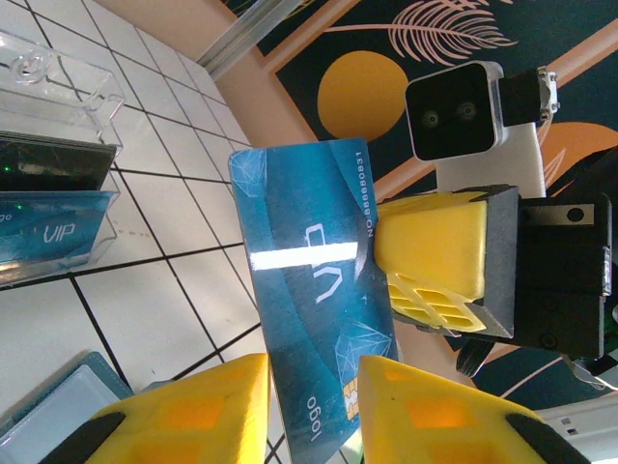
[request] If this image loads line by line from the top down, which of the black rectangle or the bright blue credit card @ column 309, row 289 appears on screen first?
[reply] the black rectangle
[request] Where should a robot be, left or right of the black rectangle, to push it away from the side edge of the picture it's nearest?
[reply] left
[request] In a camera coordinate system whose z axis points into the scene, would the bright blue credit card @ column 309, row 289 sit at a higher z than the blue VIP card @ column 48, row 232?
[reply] no
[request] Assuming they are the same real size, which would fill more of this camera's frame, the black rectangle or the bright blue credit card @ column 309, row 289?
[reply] the bright blue credit card
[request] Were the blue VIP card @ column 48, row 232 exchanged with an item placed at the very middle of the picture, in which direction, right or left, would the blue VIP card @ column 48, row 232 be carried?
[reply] right
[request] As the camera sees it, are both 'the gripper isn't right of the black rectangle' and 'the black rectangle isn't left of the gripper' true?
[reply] no
